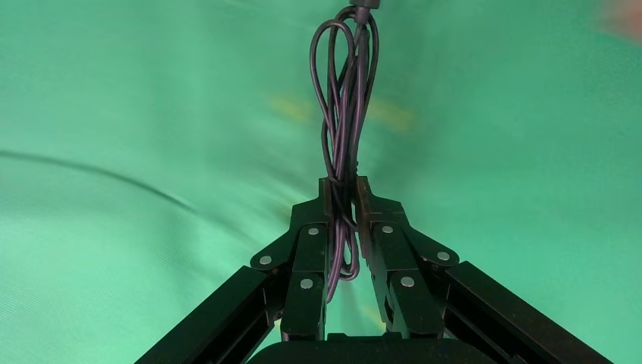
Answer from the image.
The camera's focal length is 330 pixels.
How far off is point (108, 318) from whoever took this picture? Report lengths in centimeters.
around 20.4 cm
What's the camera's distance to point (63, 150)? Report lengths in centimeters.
around 17.7 cm
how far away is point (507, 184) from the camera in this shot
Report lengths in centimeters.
around 22.9 cm
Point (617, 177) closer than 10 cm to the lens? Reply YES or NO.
NO
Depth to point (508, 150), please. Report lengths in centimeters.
around 22.3 cm
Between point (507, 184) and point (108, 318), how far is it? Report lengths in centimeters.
around 27.7 cm
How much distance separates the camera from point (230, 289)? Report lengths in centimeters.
around 8.8 cm
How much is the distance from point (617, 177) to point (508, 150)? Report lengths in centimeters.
around 9.6 cm
